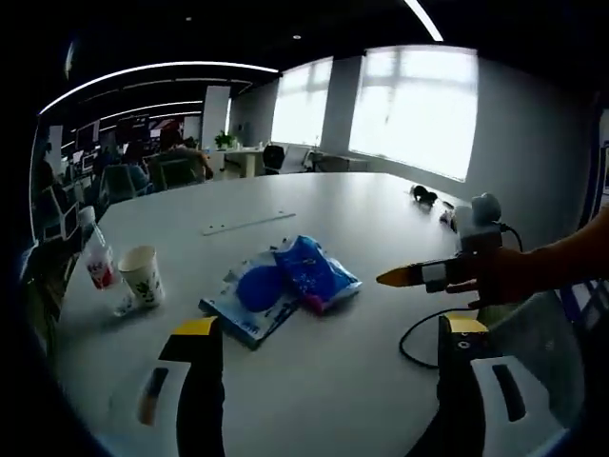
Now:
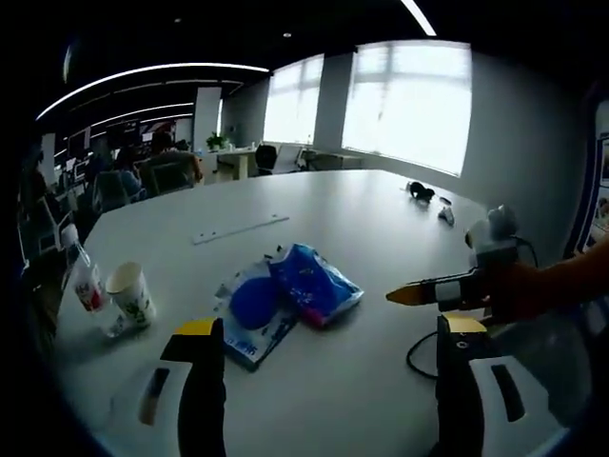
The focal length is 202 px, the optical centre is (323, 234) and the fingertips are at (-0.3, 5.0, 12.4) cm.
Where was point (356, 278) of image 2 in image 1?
[355, 271]
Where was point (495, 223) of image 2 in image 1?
[478, 209]
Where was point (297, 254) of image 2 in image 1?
[301, 245]
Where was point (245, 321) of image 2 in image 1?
[250, 304]
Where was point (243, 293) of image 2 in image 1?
[249, 279]
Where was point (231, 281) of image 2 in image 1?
[238, 268]
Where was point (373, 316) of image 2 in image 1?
[371, 305]
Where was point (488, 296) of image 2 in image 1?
[474, 279]
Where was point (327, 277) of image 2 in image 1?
[328, 267]
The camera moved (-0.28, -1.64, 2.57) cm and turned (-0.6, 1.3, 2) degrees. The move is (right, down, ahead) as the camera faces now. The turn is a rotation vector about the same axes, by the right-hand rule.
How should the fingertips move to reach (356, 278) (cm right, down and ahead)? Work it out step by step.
In image 1: (355, 271)
Lens distortion: too large to triangulate
Depth by eye ≈ 37.6 cm
Right of the camera = (x - centre x) × depth / focal length = (356 - 323) × 37.6 / 202 = 6.1 cm
Down from the camera = (y - centre y) × depth / focal length = (278 - 234) × 37.6 / 202 = 8.2 cm
Offset = (right, down, depth) - fingertips = (6.1, 8.2, 37.6) - (-0.3, 5.0, 12.4) = (6.4, 3.2, 25.2) cm
If I closed now, would that point be between the fingertips? no
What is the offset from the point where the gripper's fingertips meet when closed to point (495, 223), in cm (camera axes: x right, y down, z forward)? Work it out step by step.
In image 1: (478, 209)
Lens distortion: too large to triangulate
Depth by eye ≈ 17.3 cm
Right of the camera ≈ 20.2 cm
Down from the camera ≈ -1.4 cm
Offset = (right, down, depth) - fingertips = (20.2, -1.4, 17.3) - (-0.3, 5.0, 12.4) = (20.5, -6.4, 4.9) cm
If I closed now, would that point be between the fingertips? no
